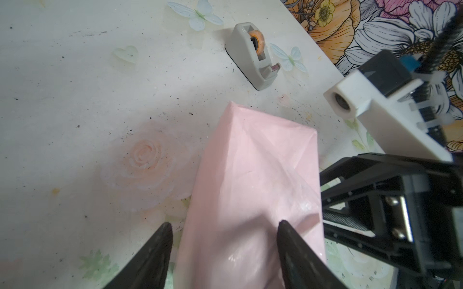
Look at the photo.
Tell me the actual length of the grey tape dispenser at pixel (252, 55). I need it in cm. Reply in plain English. Answer: around 11.9 cm
How far away does the grey tape dispenser at pixel (252, 55) sit from the point where this was shot (cm)? Reply in plain English. Answer: About 30.4 cm.
